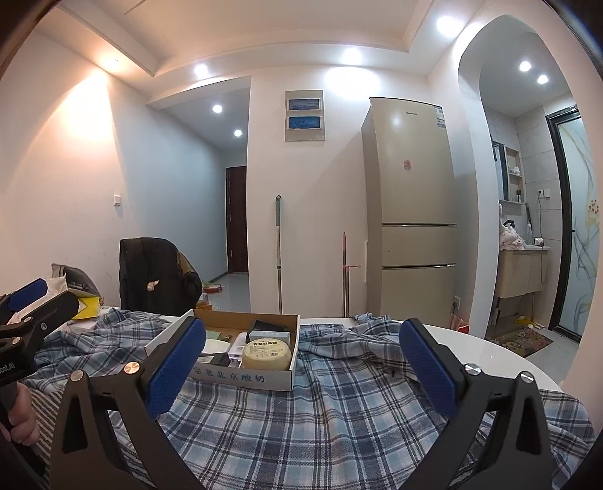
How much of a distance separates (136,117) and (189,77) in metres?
0.70

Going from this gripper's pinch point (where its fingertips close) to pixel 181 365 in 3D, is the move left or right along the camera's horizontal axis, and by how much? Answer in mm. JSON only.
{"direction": "left", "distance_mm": 52}

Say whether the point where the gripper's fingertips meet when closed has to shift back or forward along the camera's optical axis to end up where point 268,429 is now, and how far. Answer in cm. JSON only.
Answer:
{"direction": "forward", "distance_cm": 7.5}

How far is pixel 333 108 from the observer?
5.469 feet

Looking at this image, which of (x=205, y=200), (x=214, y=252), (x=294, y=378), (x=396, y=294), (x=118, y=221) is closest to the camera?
(x=294, y=378)

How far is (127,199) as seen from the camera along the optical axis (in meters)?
1.77

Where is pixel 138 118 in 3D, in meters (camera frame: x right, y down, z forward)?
(-1.723, -1.417, 1.699)

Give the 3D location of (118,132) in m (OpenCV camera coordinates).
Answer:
(-1.727, -1.133, 1.459)

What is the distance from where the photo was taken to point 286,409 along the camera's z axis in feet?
0.78

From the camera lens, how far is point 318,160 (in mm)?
1726

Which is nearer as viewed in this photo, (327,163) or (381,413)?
(381,413)

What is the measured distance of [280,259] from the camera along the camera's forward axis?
71.51 inches

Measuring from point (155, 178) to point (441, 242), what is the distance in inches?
112.28

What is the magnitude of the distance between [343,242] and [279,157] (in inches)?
33.21

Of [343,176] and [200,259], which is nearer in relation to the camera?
[343,176]

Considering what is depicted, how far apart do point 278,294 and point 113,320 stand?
1.47 m

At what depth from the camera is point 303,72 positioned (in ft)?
5.38

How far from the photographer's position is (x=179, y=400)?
22.9cm

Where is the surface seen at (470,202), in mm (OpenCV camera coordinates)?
(1243, -362, 1338)

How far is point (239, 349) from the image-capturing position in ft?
1.17

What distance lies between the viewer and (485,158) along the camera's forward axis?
3.930ft

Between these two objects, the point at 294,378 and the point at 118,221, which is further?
the point at 118,221

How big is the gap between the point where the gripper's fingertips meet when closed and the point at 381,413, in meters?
0.21

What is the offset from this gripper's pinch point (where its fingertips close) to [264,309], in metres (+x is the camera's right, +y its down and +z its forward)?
(-0.303, 0.443, 1.734)

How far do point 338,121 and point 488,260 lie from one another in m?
1.60

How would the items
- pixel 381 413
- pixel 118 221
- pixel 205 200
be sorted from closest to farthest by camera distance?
pixel 381 413, pixel 118 221, pixel 205 200

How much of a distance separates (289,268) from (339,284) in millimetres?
416
